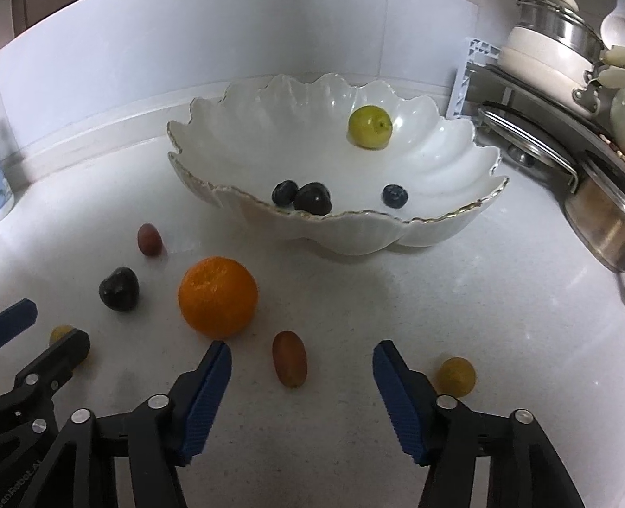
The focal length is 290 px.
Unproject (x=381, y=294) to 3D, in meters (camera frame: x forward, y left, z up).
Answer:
(0.180, -0.045, -0.026)

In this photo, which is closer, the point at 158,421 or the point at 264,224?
the point at 158,421

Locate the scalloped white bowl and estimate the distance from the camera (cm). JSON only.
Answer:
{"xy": [446, 228], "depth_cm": 14.5}

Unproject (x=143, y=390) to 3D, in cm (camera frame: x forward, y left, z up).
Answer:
(12.5, 9.4, -7.5)

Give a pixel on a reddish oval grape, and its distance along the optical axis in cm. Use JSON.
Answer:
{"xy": [290, 358], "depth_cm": 13.5}

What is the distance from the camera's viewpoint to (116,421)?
0.06m

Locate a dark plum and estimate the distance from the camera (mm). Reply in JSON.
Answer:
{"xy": [313, 199], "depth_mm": 197}

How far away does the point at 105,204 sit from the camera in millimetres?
236

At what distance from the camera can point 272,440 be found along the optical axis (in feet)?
0.38

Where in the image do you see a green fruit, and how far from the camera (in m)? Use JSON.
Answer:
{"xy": [370, 127], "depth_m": 0.273}

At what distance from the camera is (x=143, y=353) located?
0.460 ft

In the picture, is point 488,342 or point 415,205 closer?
point 488,342

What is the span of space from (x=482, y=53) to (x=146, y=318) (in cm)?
52.8

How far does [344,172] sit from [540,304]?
0.22 m

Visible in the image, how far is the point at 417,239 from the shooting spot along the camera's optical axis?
0.527 feet

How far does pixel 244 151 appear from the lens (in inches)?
10.46

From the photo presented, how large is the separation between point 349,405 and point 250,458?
0.06 metres

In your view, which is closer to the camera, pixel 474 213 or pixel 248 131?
pixel 474 213

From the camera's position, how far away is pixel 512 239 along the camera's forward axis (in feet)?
0.76

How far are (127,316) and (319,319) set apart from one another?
0.13 meters

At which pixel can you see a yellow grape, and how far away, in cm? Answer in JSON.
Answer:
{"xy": [456, 376], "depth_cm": 12.7}

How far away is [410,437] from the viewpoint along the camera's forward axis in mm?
65
